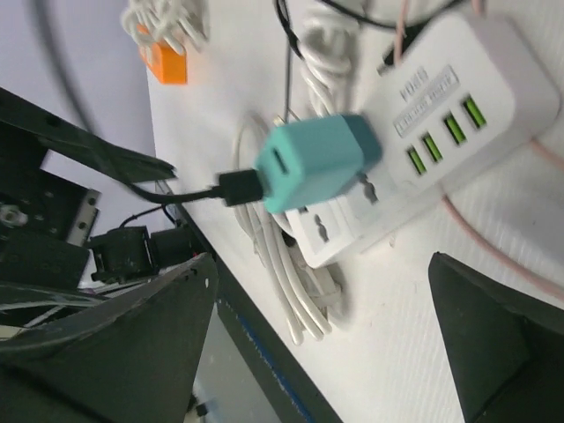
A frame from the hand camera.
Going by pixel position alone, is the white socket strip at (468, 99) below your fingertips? no
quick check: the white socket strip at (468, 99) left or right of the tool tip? right
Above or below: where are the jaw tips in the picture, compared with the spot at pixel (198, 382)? above
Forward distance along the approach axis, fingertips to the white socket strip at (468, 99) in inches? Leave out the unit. 1.3
